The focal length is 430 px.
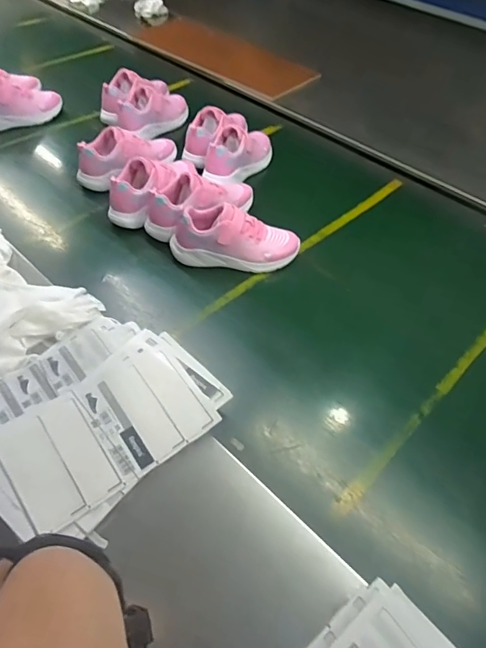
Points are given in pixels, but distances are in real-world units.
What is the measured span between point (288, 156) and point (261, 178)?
4.52 inches

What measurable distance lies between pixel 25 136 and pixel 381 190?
33.81 inches

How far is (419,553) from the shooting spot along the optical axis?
0.500 meters

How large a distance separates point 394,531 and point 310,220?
0.595 m

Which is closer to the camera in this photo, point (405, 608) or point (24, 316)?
point (405, 608)

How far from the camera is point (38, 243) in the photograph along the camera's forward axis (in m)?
0.793

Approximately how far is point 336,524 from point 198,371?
0.258 meters

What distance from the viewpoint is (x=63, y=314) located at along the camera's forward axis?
0.646 metres

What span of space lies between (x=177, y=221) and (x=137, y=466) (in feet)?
1.427

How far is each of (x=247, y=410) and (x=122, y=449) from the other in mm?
180

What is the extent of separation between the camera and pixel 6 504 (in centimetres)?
47.6

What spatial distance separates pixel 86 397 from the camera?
1.817 ft

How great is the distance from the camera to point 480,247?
87.5cm

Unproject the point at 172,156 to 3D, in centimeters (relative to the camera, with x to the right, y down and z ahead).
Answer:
(-15.9, -37.6, 97.6)

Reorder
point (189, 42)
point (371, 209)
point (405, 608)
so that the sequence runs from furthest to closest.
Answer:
point (189, 42), point (371, 209), point (405, 608)

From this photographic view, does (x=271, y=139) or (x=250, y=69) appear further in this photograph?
(x=250, y=69)

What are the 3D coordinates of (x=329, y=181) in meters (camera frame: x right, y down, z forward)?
(0.199, -0.326, 0.994)

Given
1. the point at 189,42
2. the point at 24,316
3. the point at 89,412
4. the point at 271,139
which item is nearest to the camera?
the point at 89,412

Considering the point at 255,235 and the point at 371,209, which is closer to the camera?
the point at 255,235

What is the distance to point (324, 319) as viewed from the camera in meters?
0.730

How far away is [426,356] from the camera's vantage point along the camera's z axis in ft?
2.265

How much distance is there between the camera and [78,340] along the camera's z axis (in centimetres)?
61.1

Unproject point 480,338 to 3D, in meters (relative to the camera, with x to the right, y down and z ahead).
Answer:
(0.393, 0.024, 0.718)
